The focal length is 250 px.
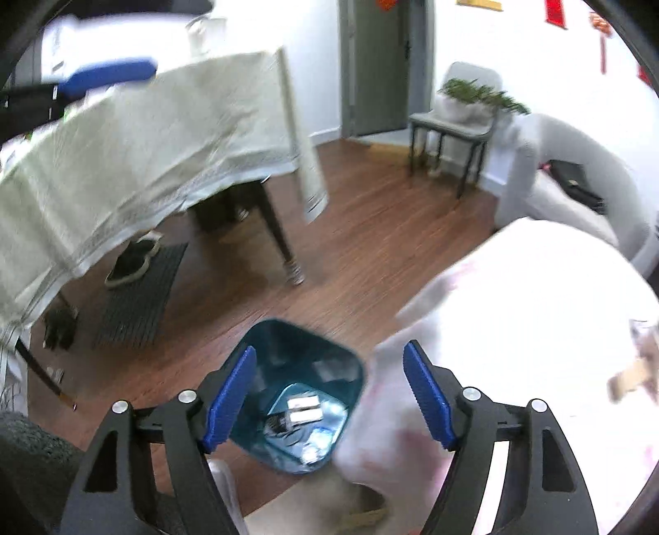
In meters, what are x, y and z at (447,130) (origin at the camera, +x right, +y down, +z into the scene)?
(0.570, -0.712, 0.977)

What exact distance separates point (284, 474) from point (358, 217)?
1.03 metres

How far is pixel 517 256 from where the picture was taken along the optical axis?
7.44 inches

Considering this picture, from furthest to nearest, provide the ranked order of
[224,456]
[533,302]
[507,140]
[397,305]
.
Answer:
[507,140] → [397,305] → [224,456] → [533,302]

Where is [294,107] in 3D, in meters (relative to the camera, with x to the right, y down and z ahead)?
(-0.071, -0.350, 0.433)

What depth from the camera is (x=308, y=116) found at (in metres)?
1.76

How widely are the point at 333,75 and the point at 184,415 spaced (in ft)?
7.66

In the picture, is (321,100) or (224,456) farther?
(321,100)

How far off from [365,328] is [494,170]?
1360mm

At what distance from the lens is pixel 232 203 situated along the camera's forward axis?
1119 mm

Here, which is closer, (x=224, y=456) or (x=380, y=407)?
(x=380, y=407)

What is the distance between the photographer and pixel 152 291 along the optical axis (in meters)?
0.88

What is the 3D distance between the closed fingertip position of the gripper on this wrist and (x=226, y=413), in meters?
0.07

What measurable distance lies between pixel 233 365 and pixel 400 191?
1393mm

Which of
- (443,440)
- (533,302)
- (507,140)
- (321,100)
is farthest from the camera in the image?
(321,100)

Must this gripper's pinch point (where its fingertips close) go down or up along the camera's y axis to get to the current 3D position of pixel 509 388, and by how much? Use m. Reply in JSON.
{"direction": "down", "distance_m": 0.030}

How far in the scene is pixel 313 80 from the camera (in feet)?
5.09

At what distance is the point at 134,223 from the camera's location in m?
0.37

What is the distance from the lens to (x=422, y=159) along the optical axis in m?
1.53

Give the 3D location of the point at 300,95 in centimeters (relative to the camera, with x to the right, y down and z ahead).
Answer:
(-22.3, -142.1, 159.4)

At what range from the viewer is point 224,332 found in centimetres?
75.4

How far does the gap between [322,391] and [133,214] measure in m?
0.59

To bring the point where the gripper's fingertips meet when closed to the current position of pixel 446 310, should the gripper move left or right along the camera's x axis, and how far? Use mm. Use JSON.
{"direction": "right", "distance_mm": 79}

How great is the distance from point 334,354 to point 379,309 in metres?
0.40

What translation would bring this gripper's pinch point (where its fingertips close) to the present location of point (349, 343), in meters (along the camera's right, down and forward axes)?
(0.058, 0.153, 0.587)

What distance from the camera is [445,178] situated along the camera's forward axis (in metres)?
1.44

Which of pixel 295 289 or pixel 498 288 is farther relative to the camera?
pixel 295 289
